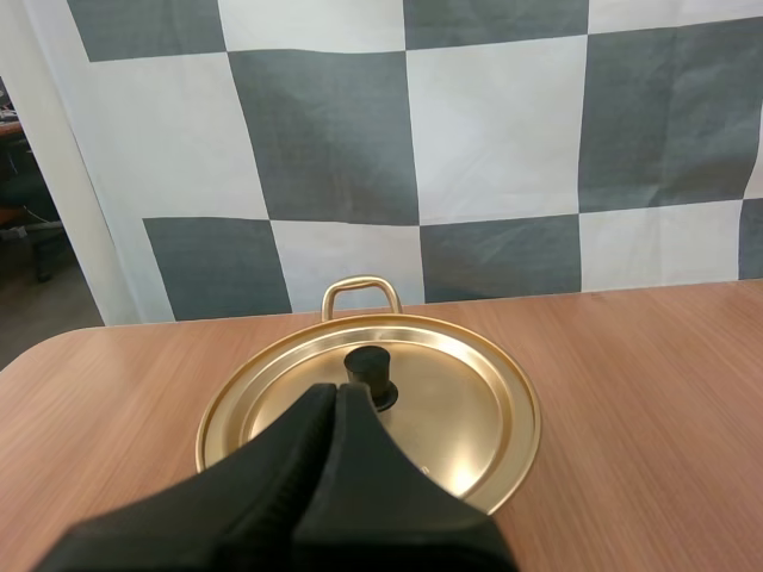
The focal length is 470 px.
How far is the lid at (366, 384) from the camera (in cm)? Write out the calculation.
Real size ≈ 16.9 cm
Opposite edges: (242, 367), (540, 410)
Apparent size = √((540 − 242)² + (410 − 367)²) = 301 px
Depth = focal length × real size / apparent size = 470 × 16.9 / 301 = 26.4 cm
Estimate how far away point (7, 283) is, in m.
2.408
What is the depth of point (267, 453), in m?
0.078
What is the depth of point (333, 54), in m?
0.407
